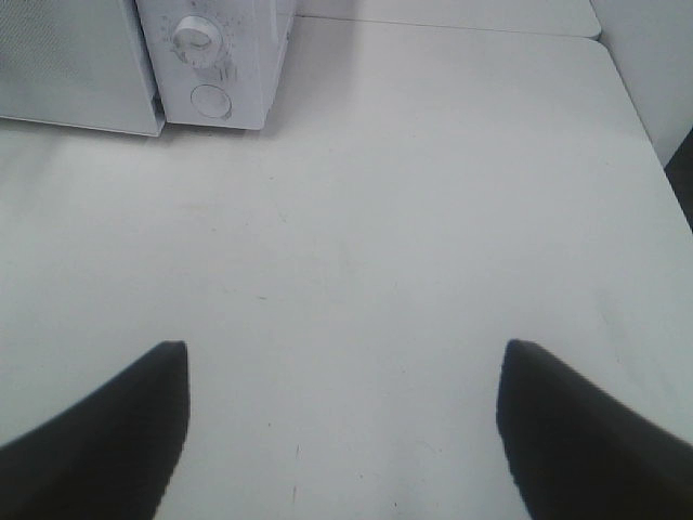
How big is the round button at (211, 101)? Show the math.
Real span ~ 3.7 cm
Edge pixels: (190, 99), (231, 103)
Span in pixels = sqrt((231 - 190)**2 + (103 - 99)**2) = 41 px
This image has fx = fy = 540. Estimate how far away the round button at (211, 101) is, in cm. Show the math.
Distance = focal length * real span / span in pixels = 540 * 3.7 / 41 = 48.7 cm
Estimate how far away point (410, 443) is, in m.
0.352
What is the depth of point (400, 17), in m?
0.693
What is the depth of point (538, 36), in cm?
68.0
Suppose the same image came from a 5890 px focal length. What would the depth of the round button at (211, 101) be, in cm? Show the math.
Distance = focal length * real span / span in pixels = 5890 * 3.7 / 41 = 531.5 cm
